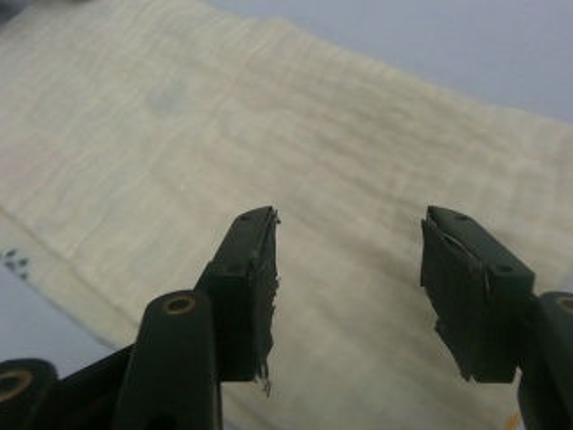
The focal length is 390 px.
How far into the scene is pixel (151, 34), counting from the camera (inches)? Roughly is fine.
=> Maybe 8 inches.
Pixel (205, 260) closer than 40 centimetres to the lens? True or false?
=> true
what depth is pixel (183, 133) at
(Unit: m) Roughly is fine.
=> Roughly 0.18 metres.
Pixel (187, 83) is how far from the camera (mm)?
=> About 193 millimetres.
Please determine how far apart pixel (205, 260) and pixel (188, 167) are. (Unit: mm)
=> About 44 millimetres, straight-line.
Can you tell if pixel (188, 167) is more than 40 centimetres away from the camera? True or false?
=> false
